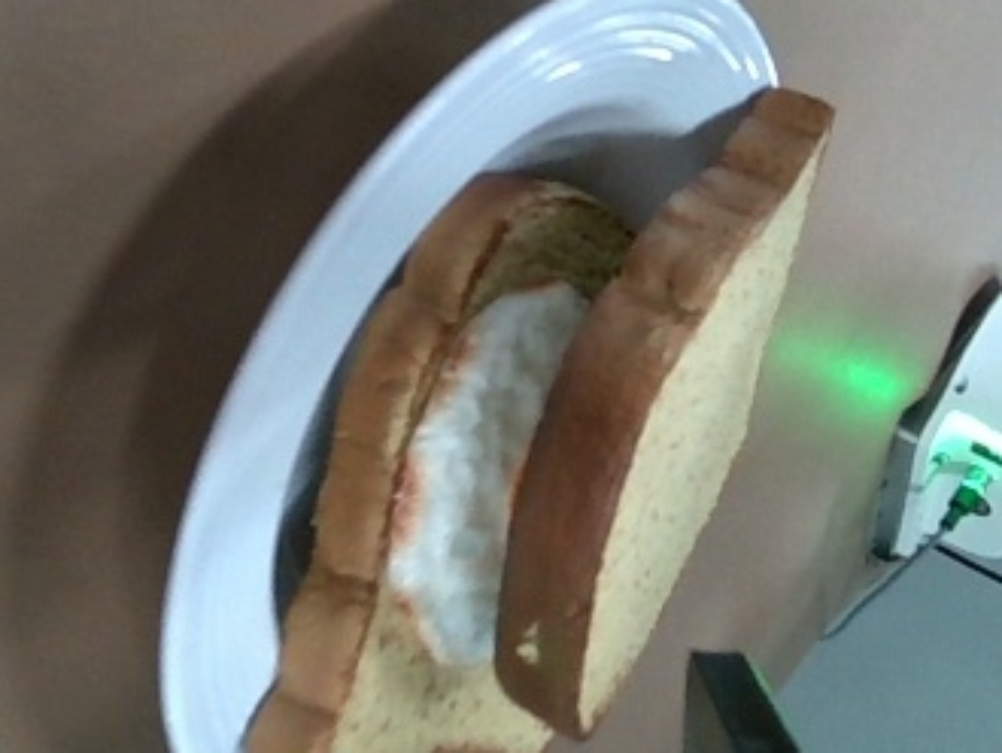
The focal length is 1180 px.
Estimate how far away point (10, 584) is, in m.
0.221
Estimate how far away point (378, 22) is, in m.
0.235
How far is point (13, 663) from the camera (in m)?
0.230
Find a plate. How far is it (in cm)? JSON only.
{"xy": [608, 86], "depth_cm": 24.9}
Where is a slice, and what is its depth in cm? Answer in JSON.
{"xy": [642, 423], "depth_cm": 21.6}
